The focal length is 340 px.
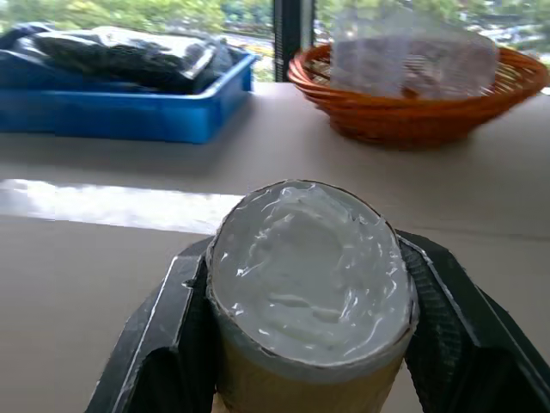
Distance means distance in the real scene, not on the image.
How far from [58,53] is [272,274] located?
0.48 meters

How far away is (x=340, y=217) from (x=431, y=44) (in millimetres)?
353

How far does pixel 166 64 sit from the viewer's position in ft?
1.34

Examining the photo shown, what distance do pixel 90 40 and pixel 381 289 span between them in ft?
1.58

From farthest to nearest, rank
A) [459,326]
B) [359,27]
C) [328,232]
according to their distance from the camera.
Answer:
[359,27]
[328,232]
[459,326]

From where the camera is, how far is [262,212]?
85 millimetres

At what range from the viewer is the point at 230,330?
2.52 inches

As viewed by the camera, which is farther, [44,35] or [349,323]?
[44,35]

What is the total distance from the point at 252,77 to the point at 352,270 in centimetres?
49.8

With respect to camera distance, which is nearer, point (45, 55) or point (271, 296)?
point (271, 296)

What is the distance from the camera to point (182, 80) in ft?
1.35

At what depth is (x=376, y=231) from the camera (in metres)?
0.08

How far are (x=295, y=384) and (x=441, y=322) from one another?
30 millimetres

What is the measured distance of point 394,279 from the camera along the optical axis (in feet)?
0.24

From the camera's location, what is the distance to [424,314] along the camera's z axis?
2.71 inches

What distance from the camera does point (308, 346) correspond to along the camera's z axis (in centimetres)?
6.1

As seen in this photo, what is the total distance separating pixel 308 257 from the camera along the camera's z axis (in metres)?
0.08

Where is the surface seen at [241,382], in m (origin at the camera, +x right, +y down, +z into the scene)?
(-0.006, 0.035, 0.067)

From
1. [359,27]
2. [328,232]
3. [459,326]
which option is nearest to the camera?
[459,326]

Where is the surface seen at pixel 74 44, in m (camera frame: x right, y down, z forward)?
(-0.242, -0.200, 0.410)

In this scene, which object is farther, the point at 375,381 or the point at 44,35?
the point at 44,35

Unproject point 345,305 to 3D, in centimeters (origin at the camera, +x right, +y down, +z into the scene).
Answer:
(1.5, 2.0, 6.9)
